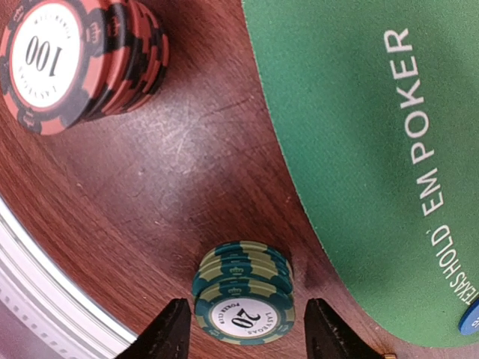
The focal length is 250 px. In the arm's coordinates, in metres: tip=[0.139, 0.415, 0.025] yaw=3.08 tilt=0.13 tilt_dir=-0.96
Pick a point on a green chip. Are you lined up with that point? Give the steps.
Green chip: at (242, 312)
Going straight down, the gripper lands at: (247, 313)
Gap right in the picture ≈ -0.001 m
Gap up in the picture ≈ 0.012 m
Picture right, in the arm's axes = (cos(yaw), sin(yaw)) = (cos(3.08), sin(3.08)) = (-0.998, 0.062)
Picture up, in the arm's axes = (-sin(yaw), cos(yaw)) = (-0.062, -0.998)
Move = gap right × picture right + gap up × picture up = -0.001 × (-0.998, 0.062) + 0.012 × (-0.062, -0.998) = (0.000, -0.012) m
Target = tip + move = (0.139, 0.415) + (0.000, -0.012) = (0.139, 0.403) m
Length of the move = √(0.000² + (-0.012)²) = 0.012 m
Lined up (within 0.02 m)? 0.012 < 0.02, so yes
